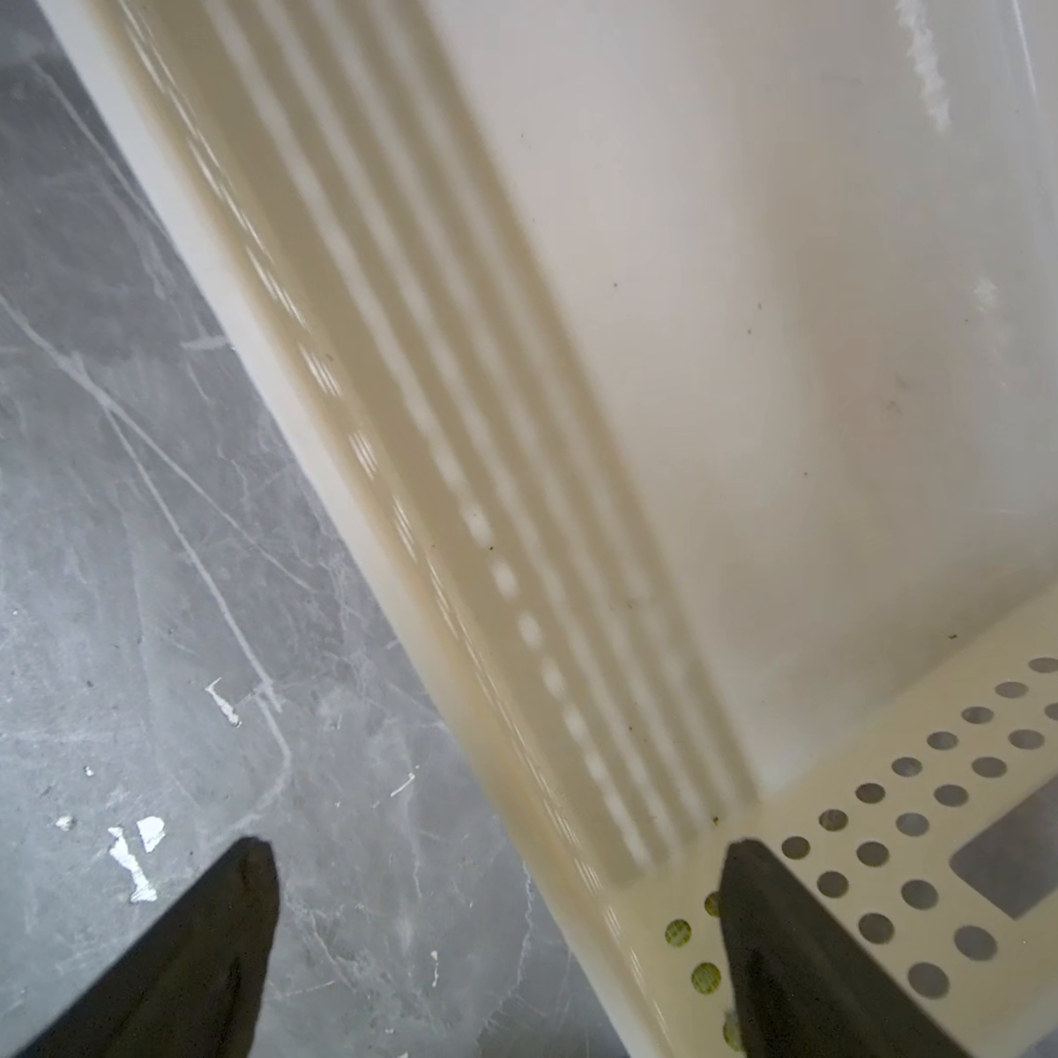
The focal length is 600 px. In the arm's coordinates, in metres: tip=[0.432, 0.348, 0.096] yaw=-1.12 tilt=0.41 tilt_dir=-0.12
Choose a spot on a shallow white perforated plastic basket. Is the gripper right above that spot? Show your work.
Shallow white perforated plastic basket: pixel (774, 339)
Where the gripper would land: (427, 680)
Gap right in the image: about 0.109 m
Gap up in the image: about 0.097 m
Image right, in the arm's axes = (cos(yaw), sin(yaw)) = (cos(-1.12), sin(-1.12)) = (0.436, -0.900)
Image up, in the arm's axes = (-sin(yaw), cos(yaw)) = (0.900, 0.436)
Move = gap right * image right + gap up * image up = 0.109 * (0.436, -0.900) + 0.097 * (0.900, 0.436) = (0.135, -0.056) m
Goal = tip + move = (0.432, 0.348) + (0.135, -0.056) = (0.567, 0.292) m
Distance to move = sqrt(0.135^2 + (-0.056)^2) = 0.146 m
Lined up (within 0.02 m)? 0.146 >= 0.02, so no
